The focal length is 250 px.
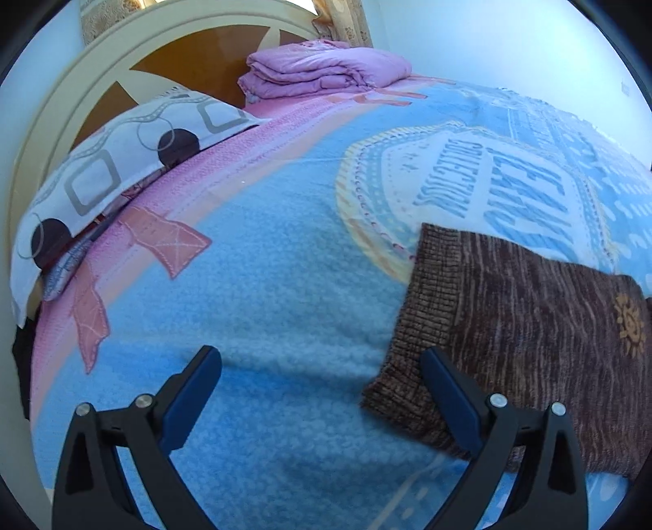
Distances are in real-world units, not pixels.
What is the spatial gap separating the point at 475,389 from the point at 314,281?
105 mm

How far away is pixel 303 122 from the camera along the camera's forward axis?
0.361m

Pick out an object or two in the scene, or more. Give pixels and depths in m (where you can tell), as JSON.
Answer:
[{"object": "folded pink quilt", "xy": [322, 69], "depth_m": 0.530}, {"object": "arched headboard", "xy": [53, 106]}, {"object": "blue blanket", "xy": [265, 294], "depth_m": 0.148}, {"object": "brown knit sweater", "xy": [530, 326], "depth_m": 0.095}, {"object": "patterned pillow", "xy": [102, 171]}]

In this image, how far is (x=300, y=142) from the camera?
0.994 feet

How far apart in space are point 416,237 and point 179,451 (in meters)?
0.196

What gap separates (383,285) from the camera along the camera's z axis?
0.140m

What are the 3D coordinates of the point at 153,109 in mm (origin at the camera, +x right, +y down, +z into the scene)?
(-299, -303, 297)

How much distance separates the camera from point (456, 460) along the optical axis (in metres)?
0.072

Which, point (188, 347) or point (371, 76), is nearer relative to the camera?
point (188, 347)

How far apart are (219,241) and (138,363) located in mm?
114

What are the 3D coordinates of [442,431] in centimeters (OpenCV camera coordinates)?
(5.2, 6.5, 8.1)

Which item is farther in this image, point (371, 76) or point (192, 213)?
point (371, 76)

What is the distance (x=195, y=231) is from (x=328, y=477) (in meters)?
0.214

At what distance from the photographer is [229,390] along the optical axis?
0.366 feet

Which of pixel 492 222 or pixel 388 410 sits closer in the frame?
pixel 388 410

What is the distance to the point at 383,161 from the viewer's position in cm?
23.9

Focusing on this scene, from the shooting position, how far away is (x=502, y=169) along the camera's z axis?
0.199 metres

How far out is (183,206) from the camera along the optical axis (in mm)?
248
